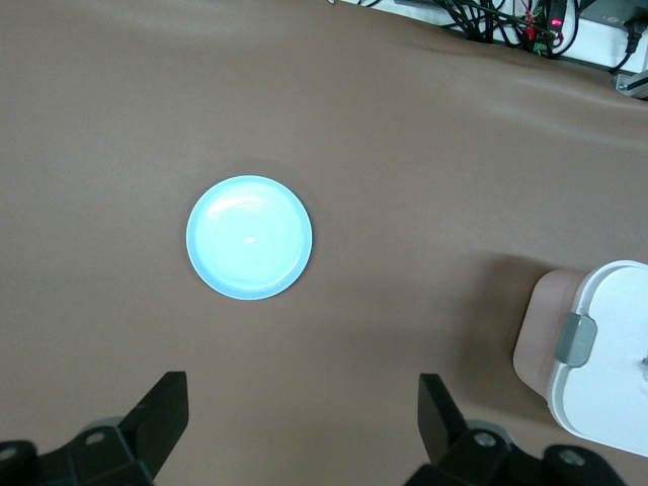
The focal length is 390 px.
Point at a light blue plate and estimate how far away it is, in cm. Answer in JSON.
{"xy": [248, 228], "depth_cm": 59.3}
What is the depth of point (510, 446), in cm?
10.4
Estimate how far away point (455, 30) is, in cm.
62.1
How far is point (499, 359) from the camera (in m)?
0.647
